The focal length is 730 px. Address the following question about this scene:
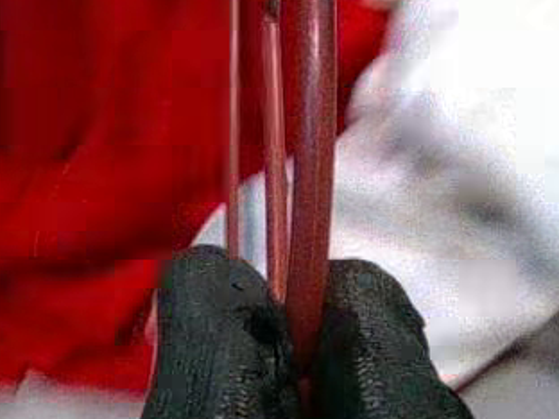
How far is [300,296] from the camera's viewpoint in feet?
0.249

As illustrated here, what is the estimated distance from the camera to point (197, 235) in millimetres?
247

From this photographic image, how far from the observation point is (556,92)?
20.0 cm

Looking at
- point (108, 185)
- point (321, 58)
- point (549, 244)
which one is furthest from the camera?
point (108, 185)

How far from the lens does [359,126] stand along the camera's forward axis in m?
0.239

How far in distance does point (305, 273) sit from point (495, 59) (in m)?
0.150

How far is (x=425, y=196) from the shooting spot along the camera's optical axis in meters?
0.216

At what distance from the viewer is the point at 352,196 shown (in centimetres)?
21.6

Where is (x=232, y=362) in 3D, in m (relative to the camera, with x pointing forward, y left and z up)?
(0.069, 0.005, -0.015)

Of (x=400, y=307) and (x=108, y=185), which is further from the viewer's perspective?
(x=108, y=185)

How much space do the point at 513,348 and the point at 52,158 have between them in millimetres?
177

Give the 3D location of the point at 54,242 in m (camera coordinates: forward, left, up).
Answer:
(0.262, 0.084, -0.012)

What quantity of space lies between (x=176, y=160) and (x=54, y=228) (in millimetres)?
55

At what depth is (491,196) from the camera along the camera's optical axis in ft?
0.701

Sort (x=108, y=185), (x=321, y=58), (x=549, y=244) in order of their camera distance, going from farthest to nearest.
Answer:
1. (x=108, y=185)
2. (x=549, y=244)
3. (x=321, y=58)

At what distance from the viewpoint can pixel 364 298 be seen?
79mm

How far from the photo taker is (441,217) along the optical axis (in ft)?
0.700

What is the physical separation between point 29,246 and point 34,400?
0.061 meters

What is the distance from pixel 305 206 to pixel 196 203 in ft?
0.594

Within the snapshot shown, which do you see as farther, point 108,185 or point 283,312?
point 108,185

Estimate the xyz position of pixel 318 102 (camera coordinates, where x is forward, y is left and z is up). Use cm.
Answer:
(7.4, -0.4, 1.1)

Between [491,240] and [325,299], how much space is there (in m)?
0.144
